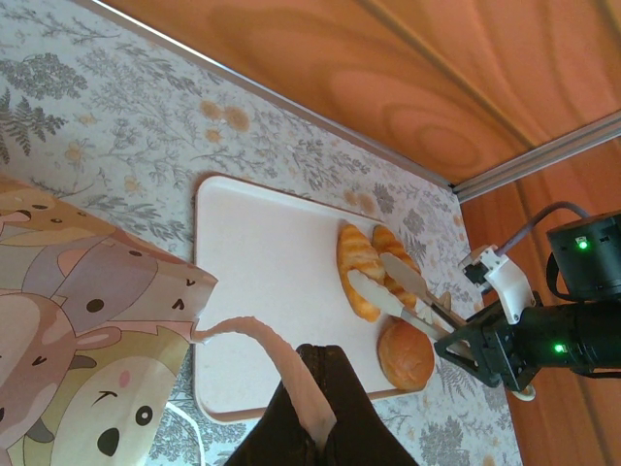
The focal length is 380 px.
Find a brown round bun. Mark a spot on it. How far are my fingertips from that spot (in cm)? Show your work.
Where the fingertips would meet: pixel (317, 362), depth ≈ 9.6 cm
Brown round bun: pixel (404, 349), depth ≈ 51.8 cm
Ahead = object depth - fingertip depth = 51.8 - 9.6 = 42.2 cm
Right of the fingertips ≈ 12.6 cm
Down from the fingertips ≈ 12.7 cm
Distance = √(ahead² + right² + down²) = √(42.2² + 12.6² + 12.7²) = 45.8 cm
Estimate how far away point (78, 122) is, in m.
0.37
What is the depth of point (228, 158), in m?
0.49
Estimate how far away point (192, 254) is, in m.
0.41
